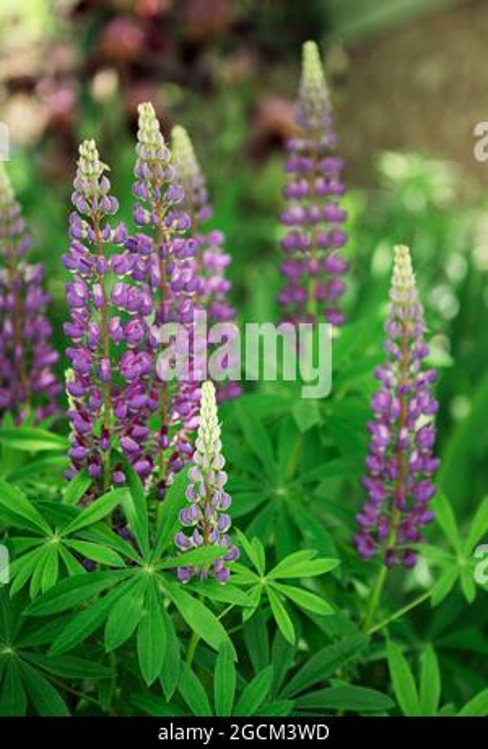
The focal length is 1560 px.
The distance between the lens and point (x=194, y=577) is 3.8 ft.
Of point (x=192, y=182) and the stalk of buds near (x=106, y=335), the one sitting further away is point (x=192, y=182).
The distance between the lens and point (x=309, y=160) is 4.9 ft.
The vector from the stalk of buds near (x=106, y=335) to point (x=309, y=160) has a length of 1.3 ft.
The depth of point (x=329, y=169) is 4.9 ft.
